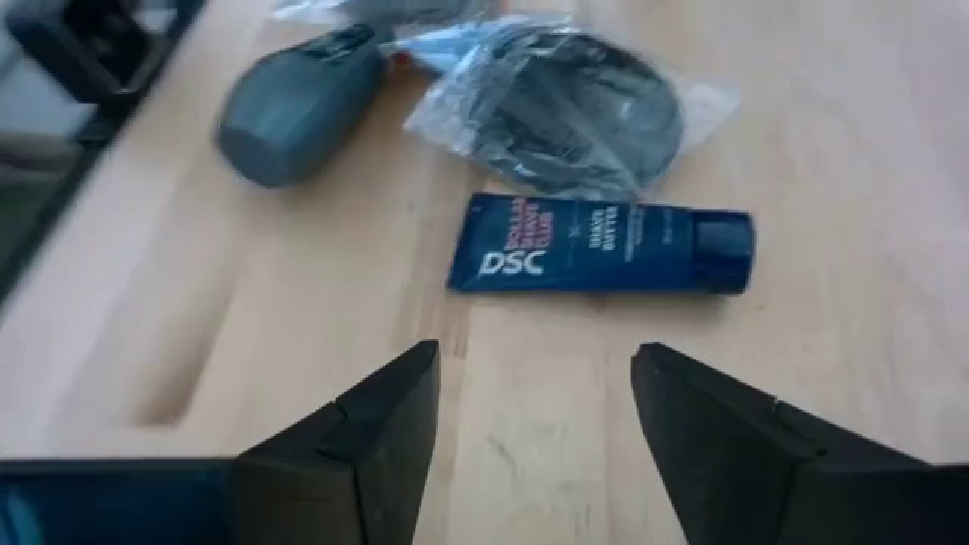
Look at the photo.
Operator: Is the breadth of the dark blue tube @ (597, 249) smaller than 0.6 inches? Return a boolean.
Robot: False
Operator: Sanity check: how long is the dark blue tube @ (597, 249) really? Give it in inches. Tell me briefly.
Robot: Approximately 3.9 inches.
